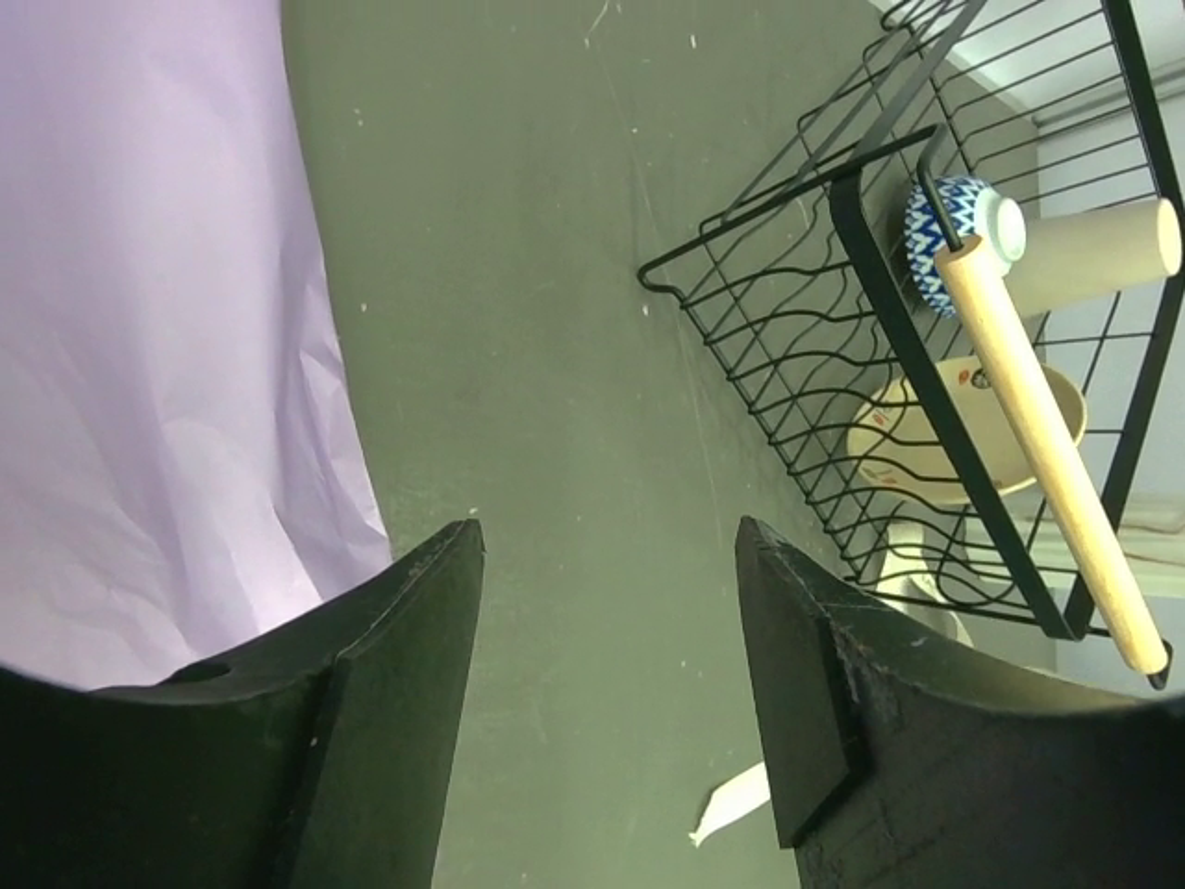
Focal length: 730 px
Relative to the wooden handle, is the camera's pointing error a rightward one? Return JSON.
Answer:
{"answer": "no"}
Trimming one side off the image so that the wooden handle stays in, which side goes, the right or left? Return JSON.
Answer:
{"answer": "left"}
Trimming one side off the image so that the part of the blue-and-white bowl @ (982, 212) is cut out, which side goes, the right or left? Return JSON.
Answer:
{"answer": "right"}
